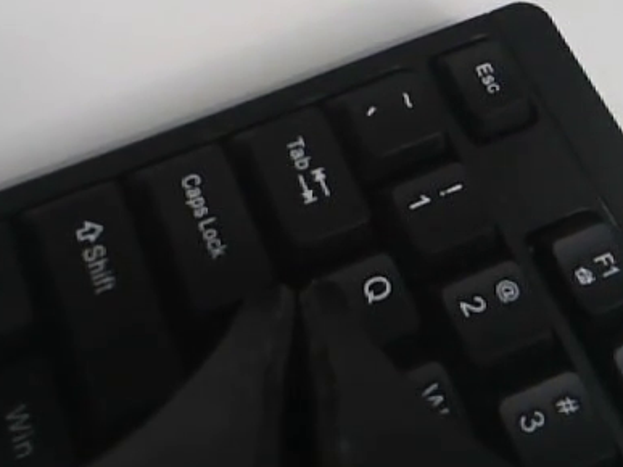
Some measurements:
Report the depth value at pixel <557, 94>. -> about 14.7 centimeters
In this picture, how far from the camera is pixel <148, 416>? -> about 12.4 centimeters
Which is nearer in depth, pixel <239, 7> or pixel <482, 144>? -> pixel <482, 144>
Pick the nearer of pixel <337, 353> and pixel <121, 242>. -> pixel <337, 353>
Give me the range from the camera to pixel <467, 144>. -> about 14.3 centimeters
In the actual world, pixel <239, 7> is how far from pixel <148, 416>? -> about 9.1 centimeters
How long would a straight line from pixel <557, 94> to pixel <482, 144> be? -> about 1.8 centimeters
